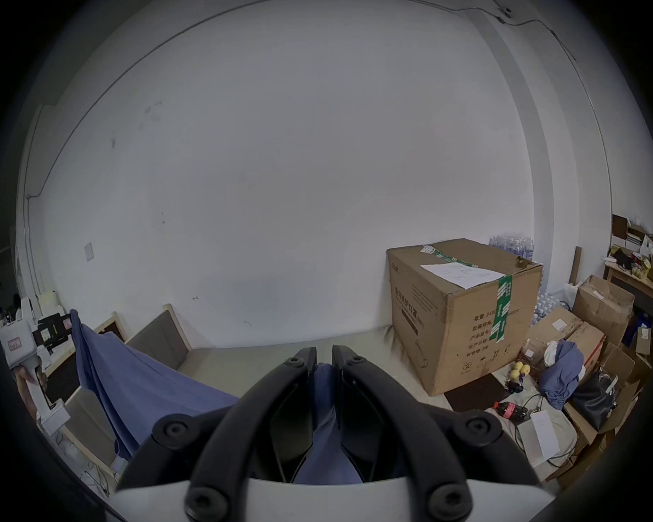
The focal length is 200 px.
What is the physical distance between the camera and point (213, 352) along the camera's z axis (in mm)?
1163

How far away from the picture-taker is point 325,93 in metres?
0.85

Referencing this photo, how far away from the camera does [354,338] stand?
3.732 ft

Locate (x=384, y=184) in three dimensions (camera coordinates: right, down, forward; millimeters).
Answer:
(309, -409, 994)

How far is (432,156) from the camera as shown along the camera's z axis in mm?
949

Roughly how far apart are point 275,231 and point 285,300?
40.5cm

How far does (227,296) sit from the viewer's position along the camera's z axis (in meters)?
1.14

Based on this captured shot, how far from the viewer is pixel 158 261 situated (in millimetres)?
1067

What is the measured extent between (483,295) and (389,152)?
2.770 feet

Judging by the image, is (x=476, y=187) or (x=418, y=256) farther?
(x=476, y=187)

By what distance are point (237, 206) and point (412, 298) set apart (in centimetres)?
98.8

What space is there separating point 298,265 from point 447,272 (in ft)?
2.45

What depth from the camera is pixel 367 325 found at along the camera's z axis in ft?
3.94

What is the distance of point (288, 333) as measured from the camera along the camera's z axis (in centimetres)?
120.4

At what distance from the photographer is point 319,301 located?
115.3cm

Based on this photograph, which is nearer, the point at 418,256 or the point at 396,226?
the point at 418,256

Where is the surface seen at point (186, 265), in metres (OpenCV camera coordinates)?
(-0.897, 0.030, 1.080)

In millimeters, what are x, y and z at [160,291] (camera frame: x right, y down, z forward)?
(-1206, 220, 1122)

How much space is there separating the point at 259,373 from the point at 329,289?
2.029ft

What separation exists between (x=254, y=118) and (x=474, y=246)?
1.38m

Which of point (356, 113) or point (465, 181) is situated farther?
point (465, 181)
